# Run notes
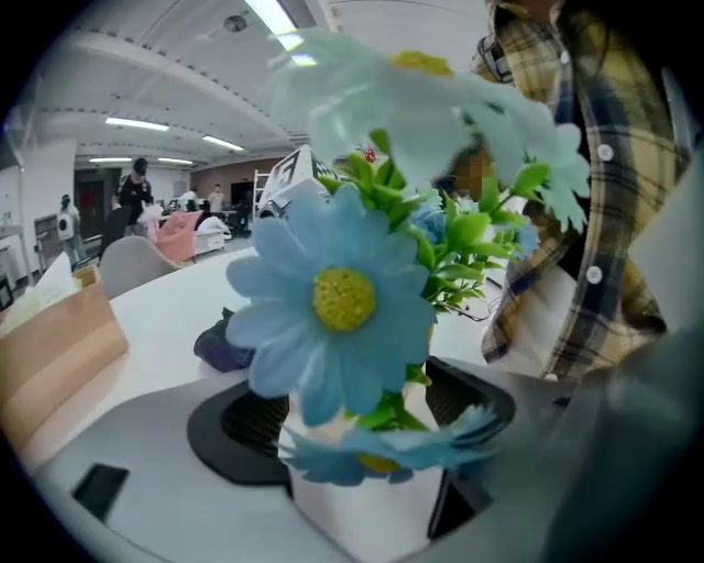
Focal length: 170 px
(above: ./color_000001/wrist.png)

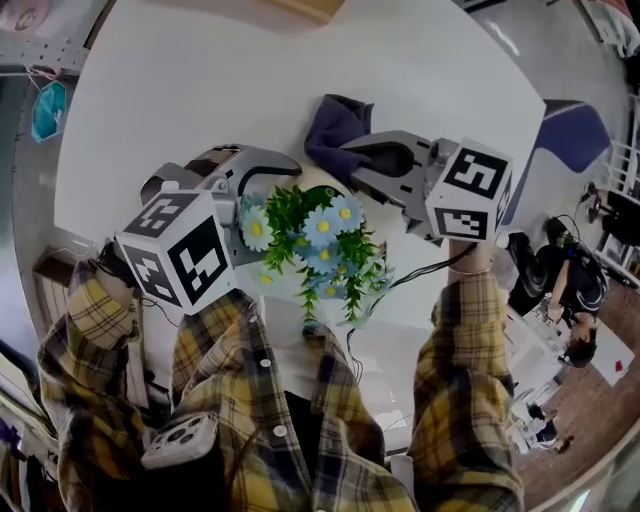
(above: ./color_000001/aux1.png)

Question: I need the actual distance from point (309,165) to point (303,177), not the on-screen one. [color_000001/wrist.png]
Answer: 1.5 centimetres

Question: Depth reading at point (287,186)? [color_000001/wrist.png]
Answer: 15.0 centimetres

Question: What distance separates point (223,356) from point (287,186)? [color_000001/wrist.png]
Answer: 17.0 centimetres

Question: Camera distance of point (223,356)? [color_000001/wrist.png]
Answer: 11.1 centimetres

